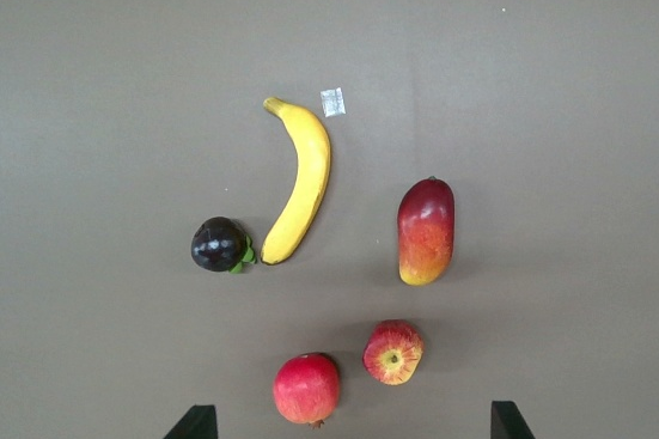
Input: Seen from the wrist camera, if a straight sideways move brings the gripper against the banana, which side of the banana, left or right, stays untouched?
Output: left
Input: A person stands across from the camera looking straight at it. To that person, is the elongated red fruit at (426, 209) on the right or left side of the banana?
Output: left
